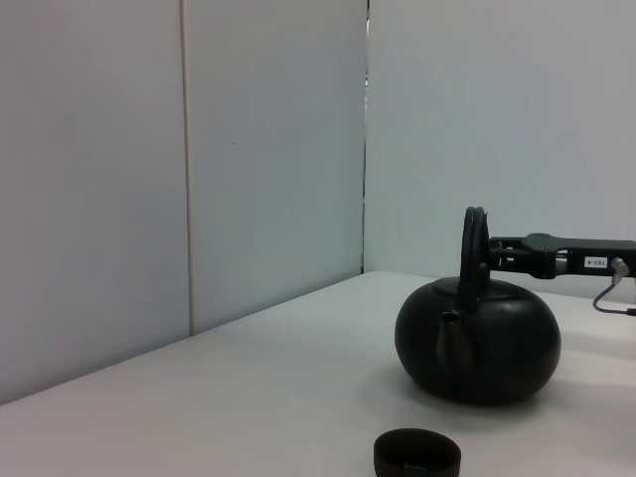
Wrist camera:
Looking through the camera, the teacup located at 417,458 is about 0.379 m away.
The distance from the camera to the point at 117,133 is 0.564 m.
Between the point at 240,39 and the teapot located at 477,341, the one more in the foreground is the teapot located at 477,341.
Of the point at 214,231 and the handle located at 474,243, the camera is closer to the handle located at 474,243.
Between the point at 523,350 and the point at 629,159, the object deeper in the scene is the point at 629,159.
